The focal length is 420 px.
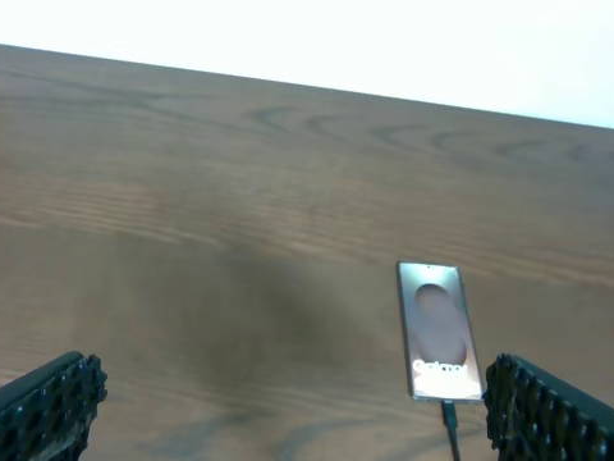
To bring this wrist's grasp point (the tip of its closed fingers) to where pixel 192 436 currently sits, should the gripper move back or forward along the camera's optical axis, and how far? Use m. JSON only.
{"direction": "forward", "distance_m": 0.279}

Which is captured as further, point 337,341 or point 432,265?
point 432,265

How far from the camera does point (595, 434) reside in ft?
0.222

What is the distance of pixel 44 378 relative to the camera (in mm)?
79

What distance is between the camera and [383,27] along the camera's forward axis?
629mm

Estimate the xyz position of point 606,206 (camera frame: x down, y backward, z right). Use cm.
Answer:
(-3.6, -64.2, 45.7)

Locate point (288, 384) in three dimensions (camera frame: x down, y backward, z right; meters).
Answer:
(0.154, -0.414, -0.019)

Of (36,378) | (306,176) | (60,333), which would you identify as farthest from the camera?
(306,176)

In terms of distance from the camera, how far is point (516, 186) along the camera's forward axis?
2.097 ft

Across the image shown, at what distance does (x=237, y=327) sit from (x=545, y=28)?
61.6cm

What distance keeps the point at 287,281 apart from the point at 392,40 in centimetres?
41.6

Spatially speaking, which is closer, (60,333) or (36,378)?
(36,378)

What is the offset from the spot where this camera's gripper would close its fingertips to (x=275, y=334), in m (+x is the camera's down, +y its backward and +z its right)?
(0.077, -0.348, -0.030)

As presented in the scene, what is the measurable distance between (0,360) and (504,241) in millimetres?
601

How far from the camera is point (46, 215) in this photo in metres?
0.487

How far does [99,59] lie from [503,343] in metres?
0.731

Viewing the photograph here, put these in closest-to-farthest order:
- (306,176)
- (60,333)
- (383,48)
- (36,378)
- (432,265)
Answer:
(36,378), (60,333), (432,265), (306,176), (383,48)

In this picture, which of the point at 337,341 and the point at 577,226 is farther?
the point at 577,226

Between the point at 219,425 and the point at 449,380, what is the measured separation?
0.237m

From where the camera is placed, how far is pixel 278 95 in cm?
68.6

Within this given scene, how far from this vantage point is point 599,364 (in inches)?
18.91

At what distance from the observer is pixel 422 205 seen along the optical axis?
58.7cm

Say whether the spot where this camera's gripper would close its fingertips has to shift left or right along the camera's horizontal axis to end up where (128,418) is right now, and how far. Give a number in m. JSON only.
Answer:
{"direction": "left", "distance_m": 0.160}

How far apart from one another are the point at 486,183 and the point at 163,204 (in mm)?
468

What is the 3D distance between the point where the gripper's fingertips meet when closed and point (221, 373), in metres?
0.344

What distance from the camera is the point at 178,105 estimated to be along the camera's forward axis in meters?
0.637

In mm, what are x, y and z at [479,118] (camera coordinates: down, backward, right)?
(-194, -729, 298)
